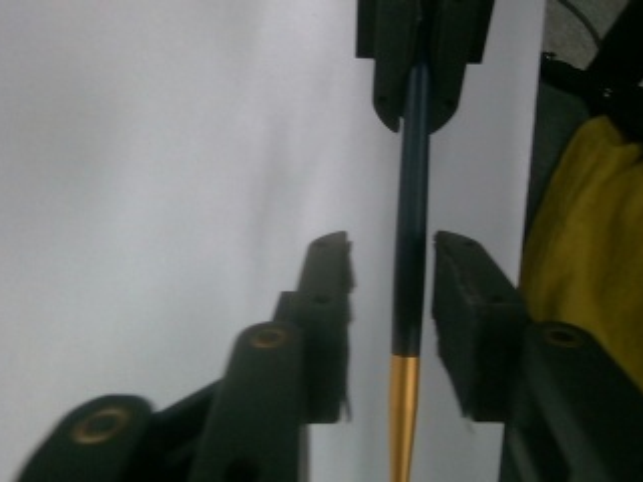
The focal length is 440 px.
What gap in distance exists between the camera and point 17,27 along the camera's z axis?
0.582 ft

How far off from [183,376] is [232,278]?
3.8 centimetres

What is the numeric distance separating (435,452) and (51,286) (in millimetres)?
150

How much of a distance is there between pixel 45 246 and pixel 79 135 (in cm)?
4.3

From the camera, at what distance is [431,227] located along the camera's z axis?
17.5 centimetres

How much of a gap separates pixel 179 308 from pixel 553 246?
21.0 cm

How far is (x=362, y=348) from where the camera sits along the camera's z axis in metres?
0.163

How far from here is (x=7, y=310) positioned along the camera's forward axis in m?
0.155

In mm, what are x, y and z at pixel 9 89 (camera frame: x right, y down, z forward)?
(-118, -58, 172)

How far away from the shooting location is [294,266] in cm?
16.7

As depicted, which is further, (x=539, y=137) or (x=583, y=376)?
(x=539, y=137)

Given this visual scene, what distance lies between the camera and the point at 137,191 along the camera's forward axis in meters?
0.168

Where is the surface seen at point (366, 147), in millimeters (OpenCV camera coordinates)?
(19, -39, 180)

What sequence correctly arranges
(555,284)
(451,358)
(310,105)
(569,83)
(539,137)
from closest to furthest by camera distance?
(451,358)
(310,105)
(555,284)
(539,137)
(569,83)

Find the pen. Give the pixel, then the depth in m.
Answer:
(410,201), 0.093 m

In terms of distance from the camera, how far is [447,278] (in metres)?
0.093

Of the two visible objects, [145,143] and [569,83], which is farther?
[569,83]

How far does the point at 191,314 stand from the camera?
0.525 feet
